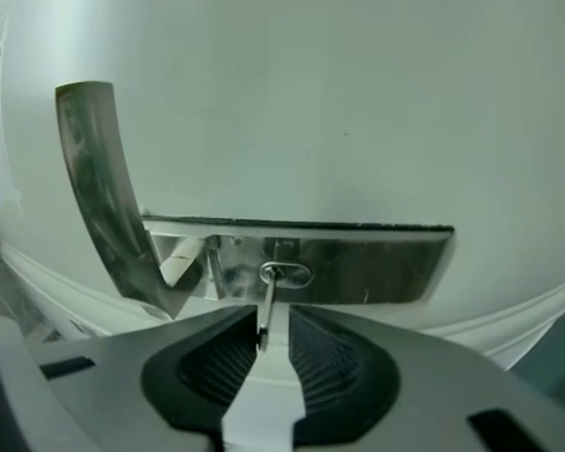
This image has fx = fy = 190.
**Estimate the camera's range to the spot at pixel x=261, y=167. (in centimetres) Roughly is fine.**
Roughly 11 centimetres from the viewpoint.

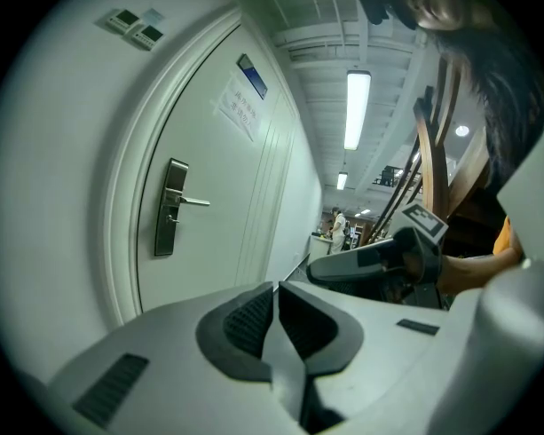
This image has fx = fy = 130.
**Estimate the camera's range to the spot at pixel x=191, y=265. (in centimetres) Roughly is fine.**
Roughly 51 centimetres from the viewpoint.

